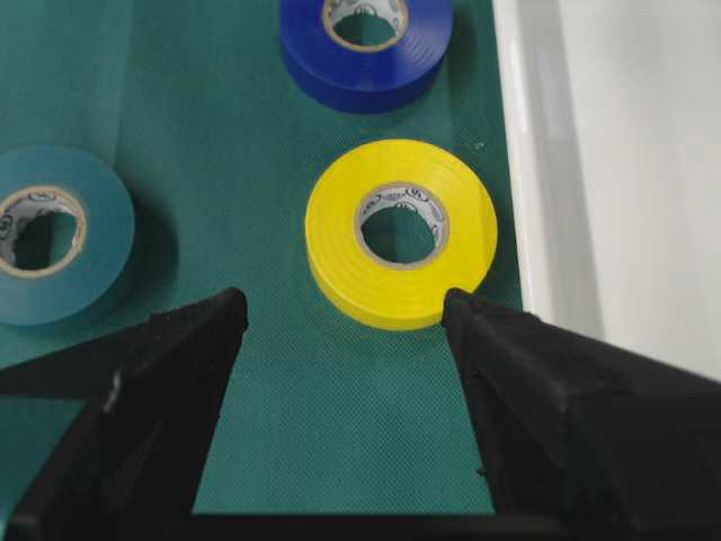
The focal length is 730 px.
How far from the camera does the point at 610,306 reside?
290mm

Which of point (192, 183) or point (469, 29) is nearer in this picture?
point (192, 183)

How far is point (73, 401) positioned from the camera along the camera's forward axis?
0.09 metres

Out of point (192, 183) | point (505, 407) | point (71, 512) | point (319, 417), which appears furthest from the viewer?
point (192, 183)

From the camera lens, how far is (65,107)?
0.31 meters

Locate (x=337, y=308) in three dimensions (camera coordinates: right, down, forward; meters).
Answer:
(-0.007, 0.010, 0.286)

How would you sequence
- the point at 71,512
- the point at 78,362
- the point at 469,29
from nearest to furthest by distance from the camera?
the point at 71,512 → the point at 78,362 → the point at 469,29

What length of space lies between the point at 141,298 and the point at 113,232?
2.8 cm

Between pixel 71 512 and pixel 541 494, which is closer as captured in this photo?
pixel 71 512

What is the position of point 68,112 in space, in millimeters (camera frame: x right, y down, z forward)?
(-122, -72, 310)

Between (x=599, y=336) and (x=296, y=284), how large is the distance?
0.394ft

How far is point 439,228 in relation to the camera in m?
0.29

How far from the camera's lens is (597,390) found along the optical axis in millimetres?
93

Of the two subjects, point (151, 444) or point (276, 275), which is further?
point (276, 275)

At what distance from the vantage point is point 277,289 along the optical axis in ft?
0.94

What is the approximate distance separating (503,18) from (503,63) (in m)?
0.02

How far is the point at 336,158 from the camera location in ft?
1.01

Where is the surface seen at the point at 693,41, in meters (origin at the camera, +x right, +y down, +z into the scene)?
(0.155, -0.110, 0.335)

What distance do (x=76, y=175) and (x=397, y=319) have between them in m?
0.14

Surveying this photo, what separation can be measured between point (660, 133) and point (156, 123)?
21.7 cm

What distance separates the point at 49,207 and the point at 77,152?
0.083ft

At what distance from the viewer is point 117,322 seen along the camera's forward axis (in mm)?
280

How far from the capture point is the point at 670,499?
7.9cm
